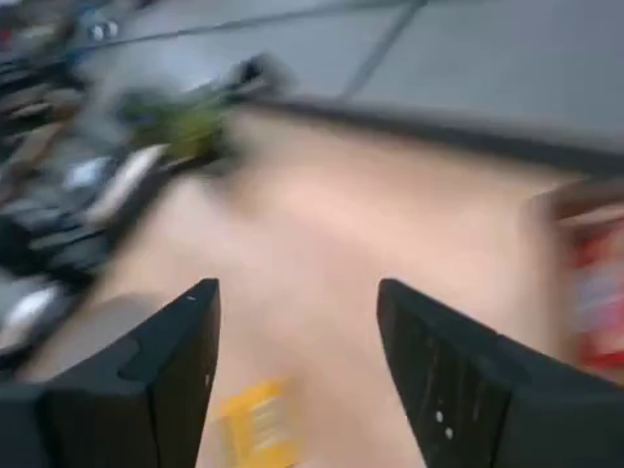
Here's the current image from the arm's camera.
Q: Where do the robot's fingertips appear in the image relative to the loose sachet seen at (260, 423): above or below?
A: Above.
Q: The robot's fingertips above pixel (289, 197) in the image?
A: No.
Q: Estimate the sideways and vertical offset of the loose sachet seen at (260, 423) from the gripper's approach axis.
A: 1.0 cm left, 18.2 cm down.
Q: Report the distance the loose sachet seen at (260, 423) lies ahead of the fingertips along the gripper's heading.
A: 14.4 cm.
